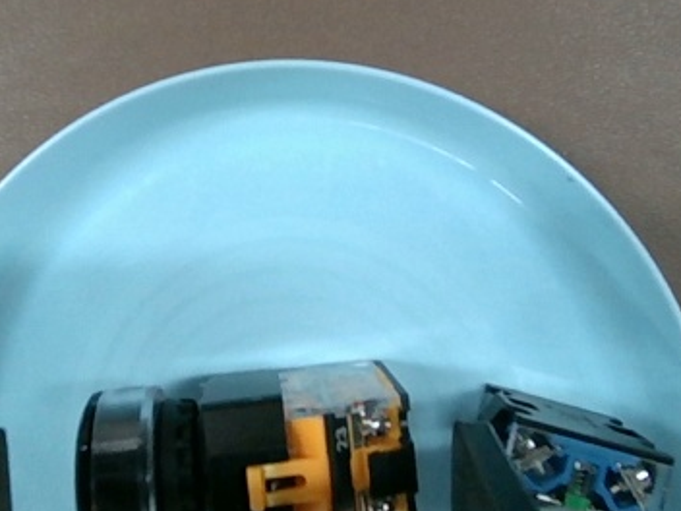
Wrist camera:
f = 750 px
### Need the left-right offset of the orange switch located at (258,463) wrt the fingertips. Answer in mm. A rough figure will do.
6 mm right

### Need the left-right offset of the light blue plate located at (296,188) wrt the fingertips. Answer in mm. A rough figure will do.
14 mm right

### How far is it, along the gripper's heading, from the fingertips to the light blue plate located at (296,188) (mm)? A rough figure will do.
Approx. 21 mm

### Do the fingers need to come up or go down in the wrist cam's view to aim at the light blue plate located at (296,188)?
Up

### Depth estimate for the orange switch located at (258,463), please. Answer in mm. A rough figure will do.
Approx. 145 mm

